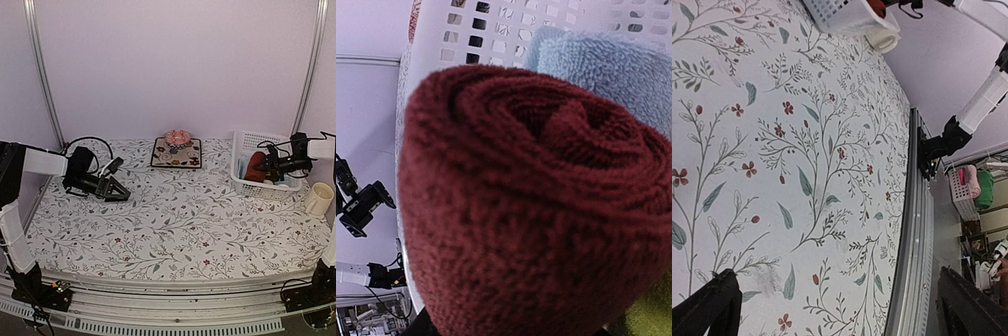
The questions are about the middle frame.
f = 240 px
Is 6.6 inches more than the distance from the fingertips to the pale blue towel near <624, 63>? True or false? true
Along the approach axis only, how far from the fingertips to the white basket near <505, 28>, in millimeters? About 82 millimeters, forward only.
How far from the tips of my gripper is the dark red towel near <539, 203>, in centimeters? The fingertips are 7.2 centimeters from the dark red towel near <539, 203>.
